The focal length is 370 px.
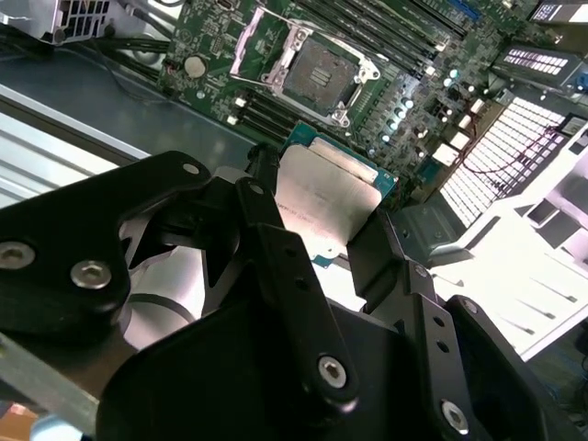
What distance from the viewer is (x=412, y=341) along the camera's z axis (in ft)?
0.286

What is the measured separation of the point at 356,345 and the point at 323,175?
7.6cm

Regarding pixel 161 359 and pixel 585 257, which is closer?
pixel 161 359

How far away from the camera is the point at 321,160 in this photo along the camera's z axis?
0.458 ft

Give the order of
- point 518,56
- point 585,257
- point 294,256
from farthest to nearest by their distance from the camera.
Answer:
point 585,257, point 518,56, point 294,256

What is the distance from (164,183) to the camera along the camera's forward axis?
0.096 metres

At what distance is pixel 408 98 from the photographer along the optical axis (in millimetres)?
368

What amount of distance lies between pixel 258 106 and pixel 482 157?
8.83 inches

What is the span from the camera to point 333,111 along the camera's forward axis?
37.8cm

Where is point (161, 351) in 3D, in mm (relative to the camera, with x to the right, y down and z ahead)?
(-23, 23, 63)

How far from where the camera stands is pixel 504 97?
1.117ft

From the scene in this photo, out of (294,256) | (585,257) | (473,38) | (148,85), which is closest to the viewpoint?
(294,256)

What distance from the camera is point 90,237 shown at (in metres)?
0.071

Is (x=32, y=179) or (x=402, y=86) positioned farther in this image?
(x=32, y=179)

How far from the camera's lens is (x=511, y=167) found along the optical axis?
0.294 metres

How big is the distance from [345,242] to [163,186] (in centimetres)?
8.8

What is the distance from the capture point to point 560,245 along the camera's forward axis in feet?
1.412

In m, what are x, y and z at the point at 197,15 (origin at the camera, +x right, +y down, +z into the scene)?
(-0.090, -0.189, 0.337)

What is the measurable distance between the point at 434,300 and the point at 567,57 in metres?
0.266

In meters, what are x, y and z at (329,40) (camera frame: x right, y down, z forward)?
(0.035, -0.168, 0.345)

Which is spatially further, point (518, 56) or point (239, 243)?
point (518, 56)

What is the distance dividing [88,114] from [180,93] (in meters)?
0.119

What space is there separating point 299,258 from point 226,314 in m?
0.022
